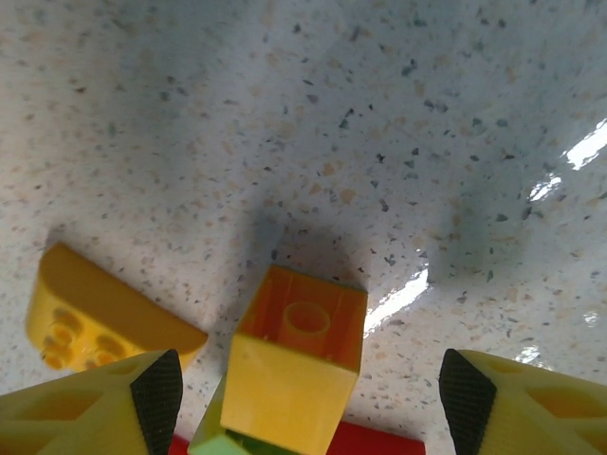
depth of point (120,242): 4.9 inches
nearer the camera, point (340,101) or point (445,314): point (340,101)
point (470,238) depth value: 3.9 inches
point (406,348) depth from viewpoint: 4.7 inches
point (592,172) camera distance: 3.4 inches
